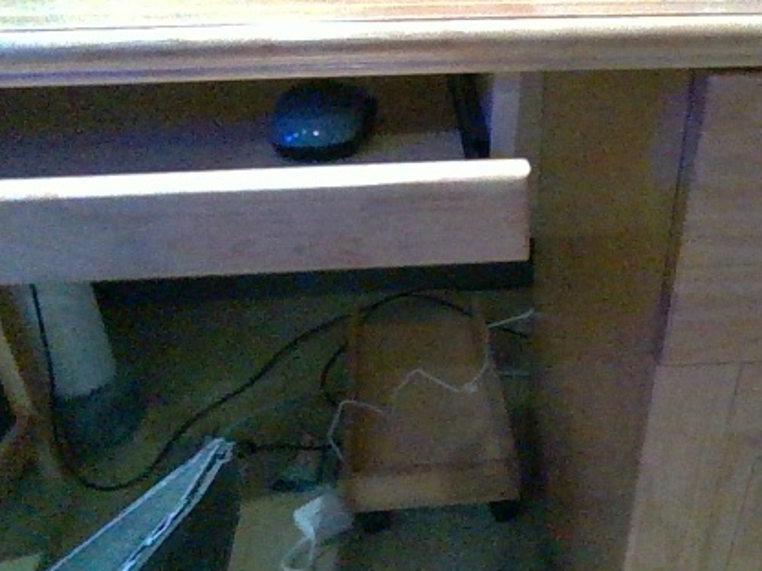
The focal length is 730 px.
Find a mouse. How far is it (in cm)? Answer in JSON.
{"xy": [321, 121], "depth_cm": 37.2}
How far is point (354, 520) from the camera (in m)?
1.095
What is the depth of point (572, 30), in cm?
35.2
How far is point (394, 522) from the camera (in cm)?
109.3
